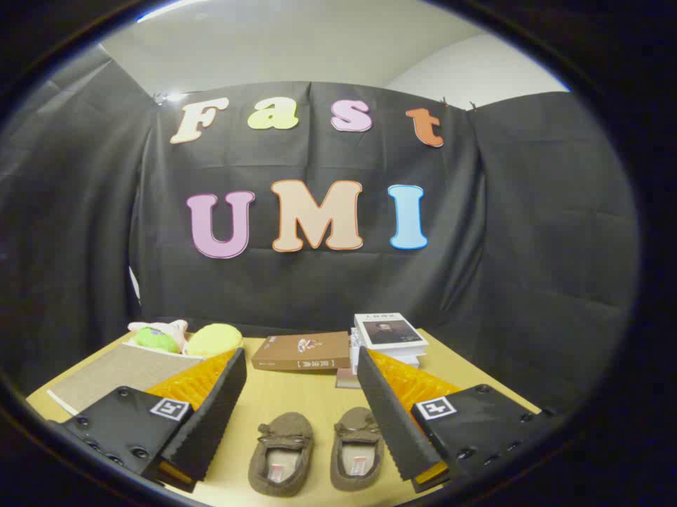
Prompt: Quick one: depth of pixel column 404, row 271?
A) 39.2 inches B) 58.0 inches C) 26.5 inches D) 17.9 inches
Response: A) 39.2 inches

Prompt: From the camera, how far is pixel column 214, row 156?
A) 11.1 inches B) 19.4 inches C) 34.0 inches
Response: C) 34.0 inches

Prompt: I'm wondering how far pixel column 494, row 211 is from pixel column 219, row 313.
A) 35.5 inches B) 57.2 inches
Response: B) 57.2 inches

Prompt: I'm wondering how far pixel column 450, row 195 is from pixel column 293, row 172.
A) 29.1 inches B) 10.0 inches C) 5.8 inches D) 17.0 inches
Response: A) 29.1 inches

Prompt: what is distance of pixel column 293, row 172 to the camera
A) 36.1 inches B) 7.7 inches C) 16.7 inches
Response: A) 36.1 inches

Prompt: Camera distance of pixel column 219, row 313?
A) 147.1 inches B) 35.5 inches C) 72.2 inches D) 299.4 inches
Response: B) 35.5 inches

Prompt: Pixel column 271, row 284 is how far from pixel column 214, row 156?
A) 28.7 inches B) 79.8 inches C) 47.8 inches
Response: A) 28.7 inches

